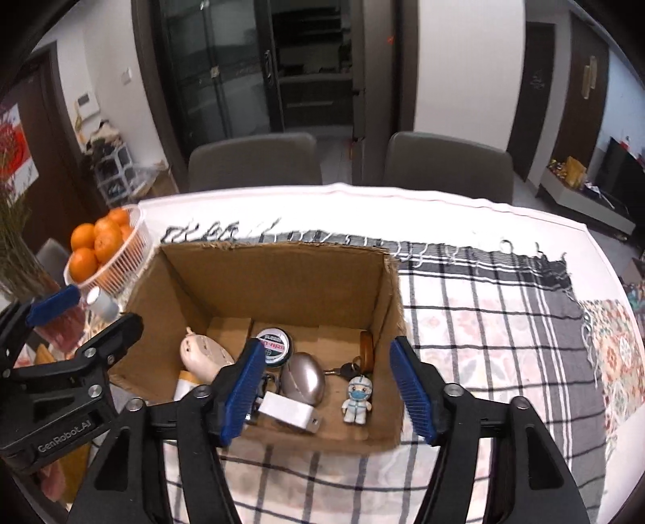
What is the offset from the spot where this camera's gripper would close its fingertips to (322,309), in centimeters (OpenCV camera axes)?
(-0.6, -0.1, 14.6)

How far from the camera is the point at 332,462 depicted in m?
0.21

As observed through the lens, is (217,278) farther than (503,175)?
No

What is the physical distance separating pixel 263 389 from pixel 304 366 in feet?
0.19

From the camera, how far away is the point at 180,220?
0.51m

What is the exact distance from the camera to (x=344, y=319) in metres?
0.29

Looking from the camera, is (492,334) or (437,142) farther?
(437,142)

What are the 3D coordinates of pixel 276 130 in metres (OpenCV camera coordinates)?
(-0.295, -0.869, 1.268)

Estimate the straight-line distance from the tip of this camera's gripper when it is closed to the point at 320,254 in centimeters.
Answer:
9.4

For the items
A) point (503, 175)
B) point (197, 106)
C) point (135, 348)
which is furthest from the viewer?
point (197, 106)

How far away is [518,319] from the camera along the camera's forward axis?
301 millimetres

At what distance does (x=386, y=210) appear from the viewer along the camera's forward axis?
1.565ft

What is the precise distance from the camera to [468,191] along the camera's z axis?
1.761 ft

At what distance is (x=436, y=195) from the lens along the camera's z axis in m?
0.50

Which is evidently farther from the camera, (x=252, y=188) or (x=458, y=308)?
(x=252, y=188)

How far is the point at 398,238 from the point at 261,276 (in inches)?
10.82

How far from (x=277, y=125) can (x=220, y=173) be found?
0.91 m

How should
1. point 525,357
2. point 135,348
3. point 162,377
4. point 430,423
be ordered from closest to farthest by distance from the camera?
point 430,423, point 135,348, point 162,377, point 525,357

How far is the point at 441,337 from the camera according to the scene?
0.30m

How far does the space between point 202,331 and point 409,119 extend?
131.1 centimetres

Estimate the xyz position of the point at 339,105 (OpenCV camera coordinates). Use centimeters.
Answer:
(15.8, -213.6, 254.7)

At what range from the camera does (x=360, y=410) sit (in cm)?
23.0

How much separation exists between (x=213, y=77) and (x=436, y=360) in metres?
1.66

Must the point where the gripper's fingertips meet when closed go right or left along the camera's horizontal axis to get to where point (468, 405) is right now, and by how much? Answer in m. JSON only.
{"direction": "right", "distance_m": 0.046}

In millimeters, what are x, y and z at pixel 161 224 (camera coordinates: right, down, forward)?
(-410, -133, 511)

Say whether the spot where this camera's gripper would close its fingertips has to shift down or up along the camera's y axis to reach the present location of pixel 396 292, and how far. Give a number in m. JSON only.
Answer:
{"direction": "up", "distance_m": 0.026}

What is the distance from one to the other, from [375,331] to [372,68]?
1.47 metres
